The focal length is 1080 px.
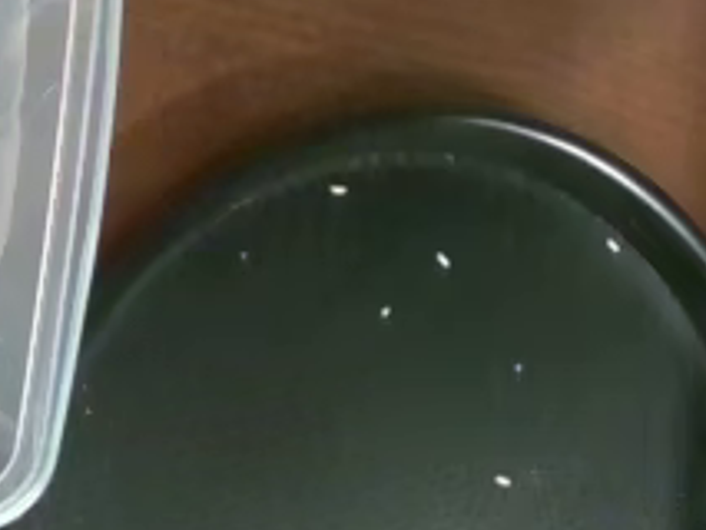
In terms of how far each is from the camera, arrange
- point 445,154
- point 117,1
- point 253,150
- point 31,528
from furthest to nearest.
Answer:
point 445,154, point 253,150, point 31,528, point 117,1

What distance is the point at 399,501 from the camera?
0.407 m

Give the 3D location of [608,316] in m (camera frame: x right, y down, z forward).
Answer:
(0.101, 0.022, 0.463)

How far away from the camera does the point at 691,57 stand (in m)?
0.505

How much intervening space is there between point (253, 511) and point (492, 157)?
6.45 inches

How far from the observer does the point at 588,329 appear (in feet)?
1.501

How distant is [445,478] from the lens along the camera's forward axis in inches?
16.48

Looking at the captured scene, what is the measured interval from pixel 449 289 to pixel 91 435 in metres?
0.151

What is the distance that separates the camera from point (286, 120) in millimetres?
397

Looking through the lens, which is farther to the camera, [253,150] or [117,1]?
[253,150]

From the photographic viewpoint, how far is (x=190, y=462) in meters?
0.365

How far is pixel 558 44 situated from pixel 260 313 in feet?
0.584

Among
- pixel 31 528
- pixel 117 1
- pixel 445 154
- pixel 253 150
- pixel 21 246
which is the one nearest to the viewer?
pixel 117 1

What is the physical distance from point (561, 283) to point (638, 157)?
2.84 inches

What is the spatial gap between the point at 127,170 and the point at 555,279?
0.182 metres

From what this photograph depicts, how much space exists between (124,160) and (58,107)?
0.361 ft

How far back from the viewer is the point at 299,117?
40.0 cm

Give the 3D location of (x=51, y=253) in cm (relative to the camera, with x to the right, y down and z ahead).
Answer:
(-7.1, -0.3, 24.7)

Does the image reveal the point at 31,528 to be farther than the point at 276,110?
No

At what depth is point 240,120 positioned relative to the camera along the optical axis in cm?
38.7

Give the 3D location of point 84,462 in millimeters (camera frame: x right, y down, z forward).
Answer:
(-89, 65, 345)

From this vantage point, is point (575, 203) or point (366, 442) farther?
point (575, 203)

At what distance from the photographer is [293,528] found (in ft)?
1.259
